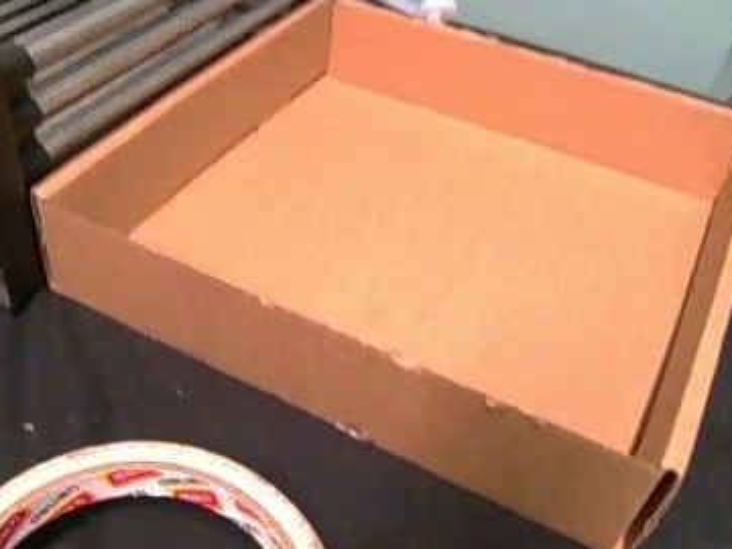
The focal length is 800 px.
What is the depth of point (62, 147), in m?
0.260
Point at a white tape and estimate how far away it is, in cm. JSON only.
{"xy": [135, 468], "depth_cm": 20.1}
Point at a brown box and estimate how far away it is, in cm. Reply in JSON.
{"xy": [464, 242], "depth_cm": 30.6}
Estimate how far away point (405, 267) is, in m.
0.294
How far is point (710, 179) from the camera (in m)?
0.333
